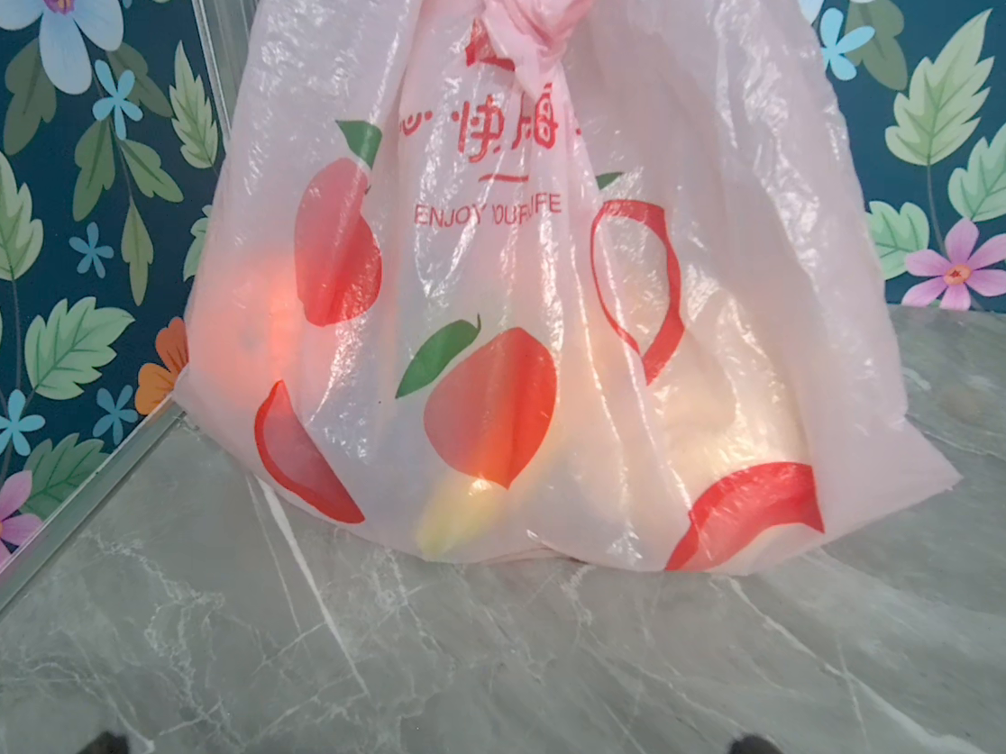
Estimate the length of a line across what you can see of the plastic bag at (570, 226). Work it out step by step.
Physical span: about 21.7 cm
Edge pixels: (211, 226), (864, 226)
Span in pixels = 864 - 211 = 653 px
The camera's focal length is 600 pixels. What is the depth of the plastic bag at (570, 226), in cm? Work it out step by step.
Depth = focal length * physical span / span in pixels = 600 * 21.7 / 653 = 19.9 cm
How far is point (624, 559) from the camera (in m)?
0.207
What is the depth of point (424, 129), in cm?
19.8
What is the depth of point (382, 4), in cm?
19.1
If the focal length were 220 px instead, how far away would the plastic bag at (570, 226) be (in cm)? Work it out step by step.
Depth = focal length * physical span / span in pixels = 220 * 21.7 / 653 = 7.3 cm
